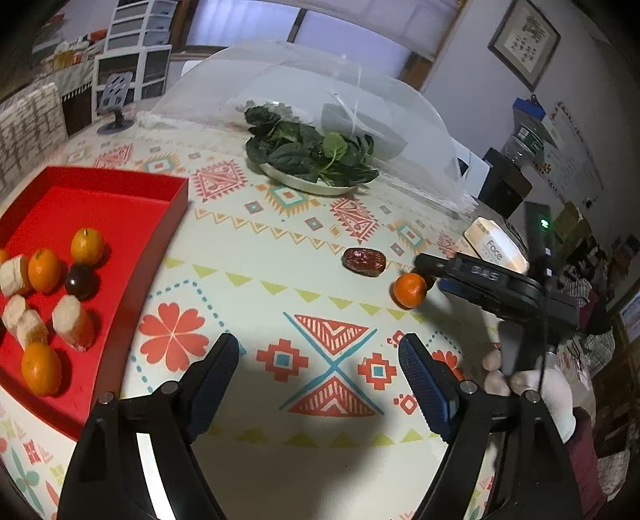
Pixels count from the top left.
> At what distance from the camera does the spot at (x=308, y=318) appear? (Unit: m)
0.197 metres or so.
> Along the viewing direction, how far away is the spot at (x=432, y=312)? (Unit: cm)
25.4 centimetres or so.
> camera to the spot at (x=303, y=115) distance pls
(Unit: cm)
About 43.6 centimetres from the camera.
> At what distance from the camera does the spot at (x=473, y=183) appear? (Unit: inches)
35.7 inches or so.
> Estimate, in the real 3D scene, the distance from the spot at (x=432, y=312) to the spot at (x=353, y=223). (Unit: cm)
~14.7 centimetres
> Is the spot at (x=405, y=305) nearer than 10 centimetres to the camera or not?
Nope
